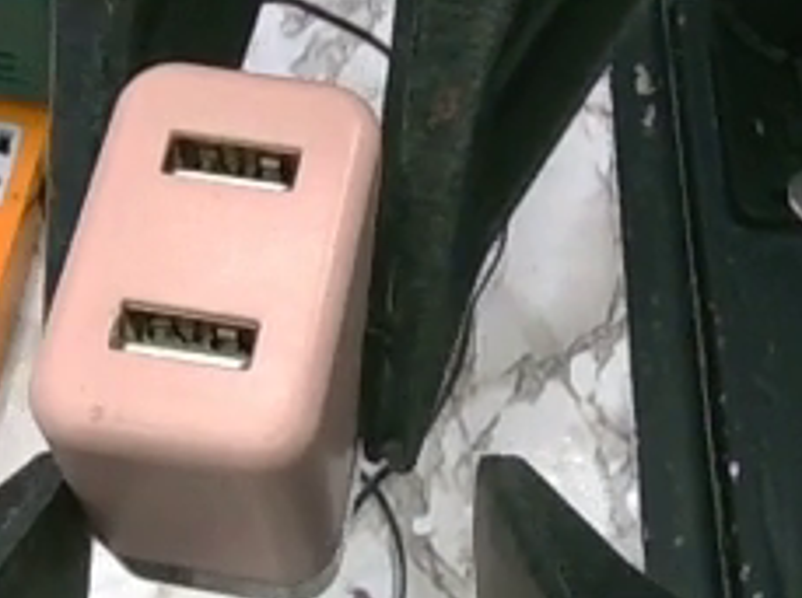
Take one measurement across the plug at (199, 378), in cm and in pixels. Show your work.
Physical size ~ 5.3 cm
Edges: (171, 580), (243, 74)
Size in pixels = sqrt((243 - 171)**2 + (580 - 74)**2) = 511 px
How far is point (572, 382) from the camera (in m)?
0.478
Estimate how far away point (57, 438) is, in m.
0.119
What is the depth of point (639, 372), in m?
0.486
